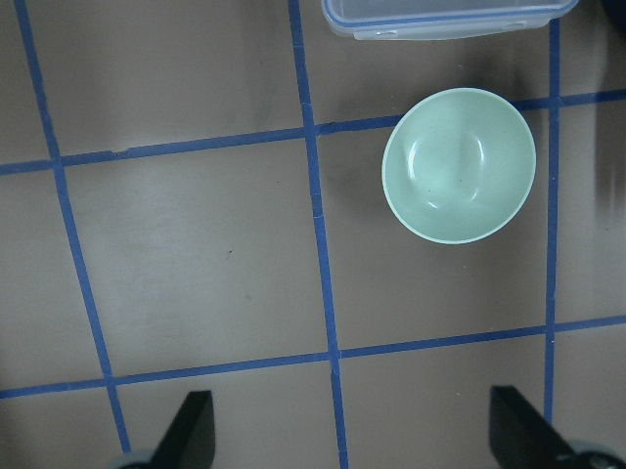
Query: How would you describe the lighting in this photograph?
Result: Rather dim and uneven
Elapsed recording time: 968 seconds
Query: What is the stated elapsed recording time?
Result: 968 seconds
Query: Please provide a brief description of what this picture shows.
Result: A pale green bowl and part of a translucent plastic container rest on a tiled surface, with dark gripper fingers visible at the lower edge.
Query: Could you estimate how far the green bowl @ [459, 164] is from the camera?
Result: 0.444 meters
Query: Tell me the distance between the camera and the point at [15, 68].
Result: 0.414 meters
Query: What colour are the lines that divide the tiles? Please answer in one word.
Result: Blue
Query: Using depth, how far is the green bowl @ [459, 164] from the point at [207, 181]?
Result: 0.246 meters
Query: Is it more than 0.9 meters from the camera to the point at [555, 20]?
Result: no
